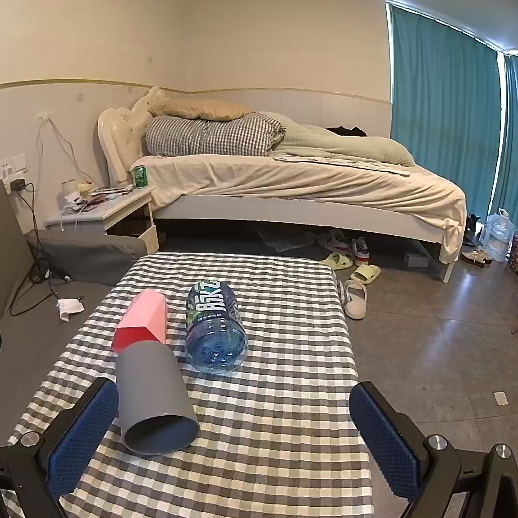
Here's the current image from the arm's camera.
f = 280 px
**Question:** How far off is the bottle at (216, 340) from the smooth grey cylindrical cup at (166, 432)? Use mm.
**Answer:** 111 mm.

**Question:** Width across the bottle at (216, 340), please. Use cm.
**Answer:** 6.1 cm.

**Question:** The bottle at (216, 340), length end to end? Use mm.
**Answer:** 116 mm.

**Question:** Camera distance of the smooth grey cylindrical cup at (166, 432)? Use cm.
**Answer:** 24.8 cm.

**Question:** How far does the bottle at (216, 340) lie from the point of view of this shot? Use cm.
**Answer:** 29.8 cm.

